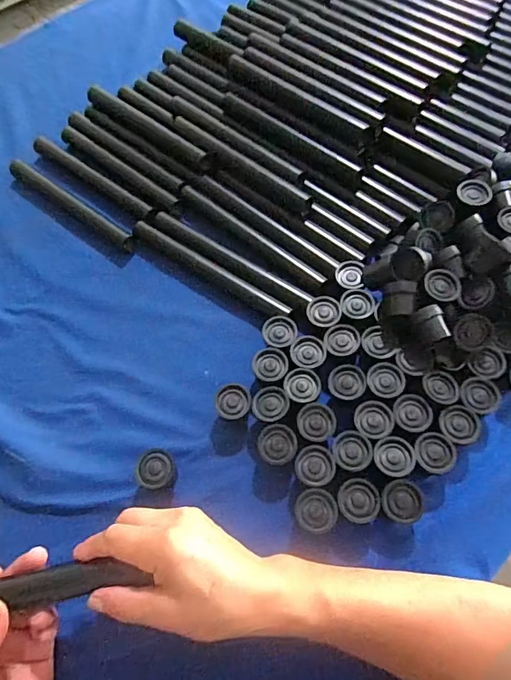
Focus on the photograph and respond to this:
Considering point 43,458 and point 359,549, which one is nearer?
point 359,549

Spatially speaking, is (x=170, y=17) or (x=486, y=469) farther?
(x=170, y=17)

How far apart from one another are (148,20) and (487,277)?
68.9 centimetres

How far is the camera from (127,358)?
477mm

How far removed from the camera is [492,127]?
0.531 m

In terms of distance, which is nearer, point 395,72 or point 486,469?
point 486,469

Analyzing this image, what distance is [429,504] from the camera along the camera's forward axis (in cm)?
39.8

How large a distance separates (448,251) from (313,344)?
0.165 meters

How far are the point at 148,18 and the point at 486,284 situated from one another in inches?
27.39

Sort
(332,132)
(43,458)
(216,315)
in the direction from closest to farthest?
(43,458) → (216,315) → (332,132)

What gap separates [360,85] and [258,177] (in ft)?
0.584

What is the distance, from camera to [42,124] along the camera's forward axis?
0.642m

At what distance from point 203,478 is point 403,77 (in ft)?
1.752

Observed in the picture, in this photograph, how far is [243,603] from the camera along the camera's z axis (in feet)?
0.976

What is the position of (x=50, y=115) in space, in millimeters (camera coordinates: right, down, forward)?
(-302, -331, 647)

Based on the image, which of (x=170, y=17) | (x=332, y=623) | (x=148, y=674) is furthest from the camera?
(x=170, y=17)

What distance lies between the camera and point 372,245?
495mm

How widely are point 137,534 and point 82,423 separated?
0.179 metres

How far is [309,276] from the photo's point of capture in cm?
48.3

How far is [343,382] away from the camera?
42.3 centimetres

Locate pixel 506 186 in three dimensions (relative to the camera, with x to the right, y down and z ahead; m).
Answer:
(0.269, -0.165, 0.470)

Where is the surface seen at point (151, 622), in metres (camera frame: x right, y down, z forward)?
(-0.070, 0.189, 0.294)

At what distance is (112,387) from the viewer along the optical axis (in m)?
0.464
